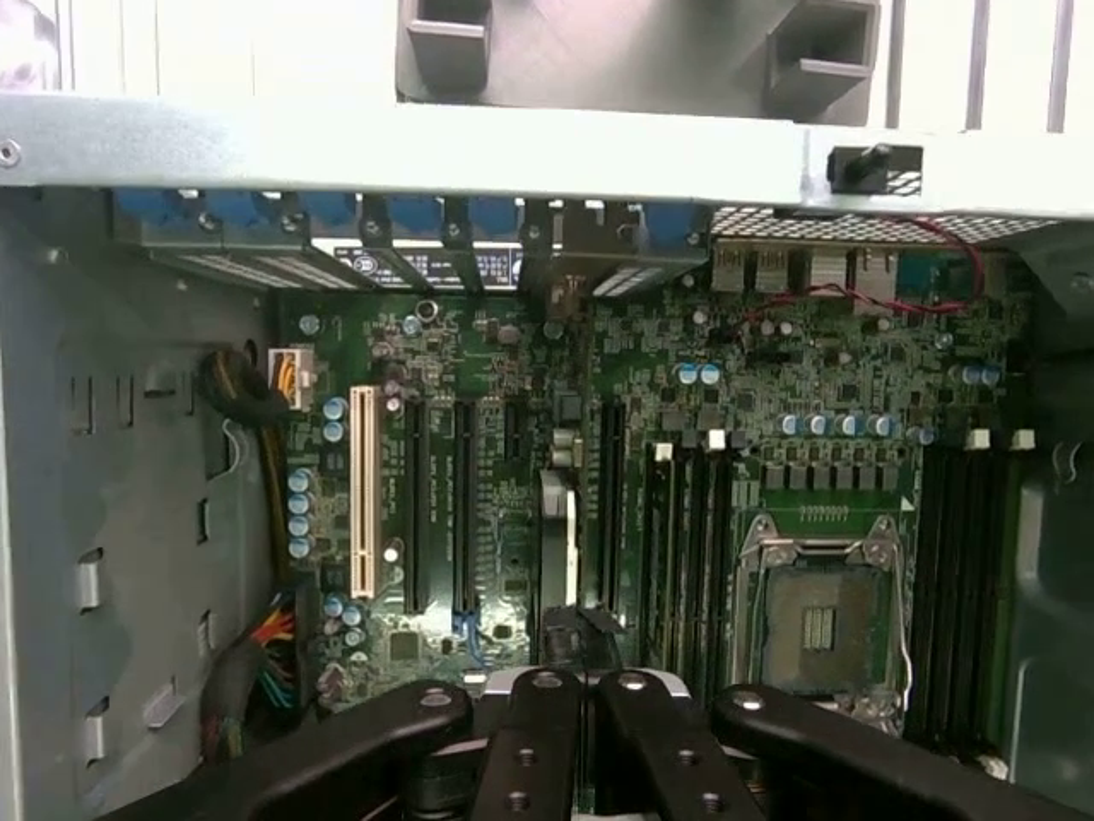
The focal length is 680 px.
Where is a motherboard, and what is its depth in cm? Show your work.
Position in the image: (686, 460)
Edge pixels: (290, 499), (923, 496)
Apparent size = sqrt((923 - 290)^2 + (499 - 496)^2) = 633 px
True size: about 27.3 cm
Depth = focal length * true size / apparent size = 680 * 27.3 / 633 = 29.3 cm
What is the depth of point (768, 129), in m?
0.132
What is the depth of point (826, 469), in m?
0.286
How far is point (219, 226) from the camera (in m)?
0.167
